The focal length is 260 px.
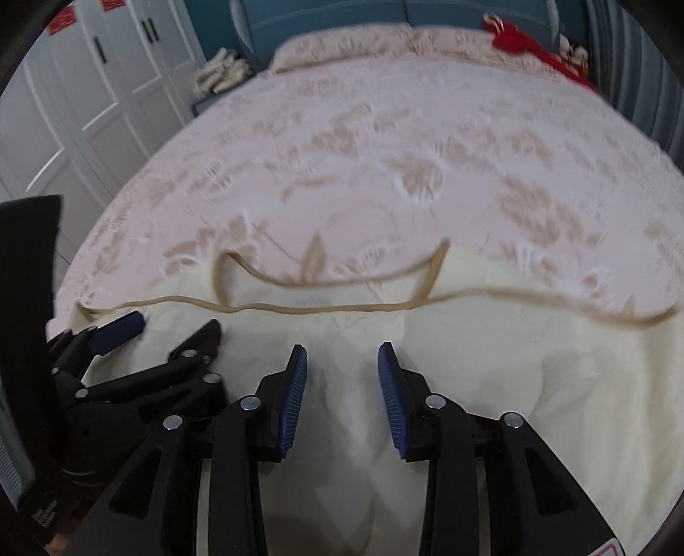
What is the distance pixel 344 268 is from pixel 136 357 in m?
0.180

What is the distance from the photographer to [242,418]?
0.068m

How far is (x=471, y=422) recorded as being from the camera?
2.78 inches

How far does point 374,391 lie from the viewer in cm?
13.9

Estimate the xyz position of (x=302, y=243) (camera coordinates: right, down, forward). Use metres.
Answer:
(-0.036, -0.038, 0.231)

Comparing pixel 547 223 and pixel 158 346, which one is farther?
pixel 547 223

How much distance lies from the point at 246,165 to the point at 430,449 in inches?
16.01

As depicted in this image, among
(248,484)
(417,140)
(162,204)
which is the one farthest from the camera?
(162,204)

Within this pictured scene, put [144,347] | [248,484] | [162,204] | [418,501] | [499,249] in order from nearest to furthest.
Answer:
1. [248,484]
2. [418,501]
3. [144,347]
4. [499,249]
5. [162,204]

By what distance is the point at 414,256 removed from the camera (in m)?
0.201

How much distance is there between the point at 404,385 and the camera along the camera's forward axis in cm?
8.8

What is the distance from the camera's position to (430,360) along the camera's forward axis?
142mm

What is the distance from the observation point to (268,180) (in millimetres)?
309

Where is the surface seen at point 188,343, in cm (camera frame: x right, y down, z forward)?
(-8.3, 3.0, 12.2)

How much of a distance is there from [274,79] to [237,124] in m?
0.585

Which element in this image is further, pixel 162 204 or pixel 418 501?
pixel 162 204

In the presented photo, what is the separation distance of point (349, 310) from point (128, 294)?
0.283 m

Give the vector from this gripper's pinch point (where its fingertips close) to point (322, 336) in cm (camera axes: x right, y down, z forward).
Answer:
(-1.4, -0.5, 3.4)

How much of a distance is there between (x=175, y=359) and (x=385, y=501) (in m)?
0.128

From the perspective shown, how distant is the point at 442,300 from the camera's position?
158 mm

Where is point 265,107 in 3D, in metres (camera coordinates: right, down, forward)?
(-0.200, -0.457, 0.542)

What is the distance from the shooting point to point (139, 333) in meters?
0.160

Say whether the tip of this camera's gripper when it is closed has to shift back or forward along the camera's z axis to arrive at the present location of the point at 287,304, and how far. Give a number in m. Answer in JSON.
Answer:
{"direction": "forward", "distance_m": 0.053}

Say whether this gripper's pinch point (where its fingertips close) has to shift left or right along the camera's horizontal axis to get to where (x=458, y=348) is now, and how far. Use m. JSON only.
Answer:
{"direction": "right", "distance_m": 0.065}

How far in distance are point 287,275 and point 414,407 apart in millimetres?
161

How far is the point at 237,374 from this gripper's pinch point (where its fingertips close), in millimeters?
68
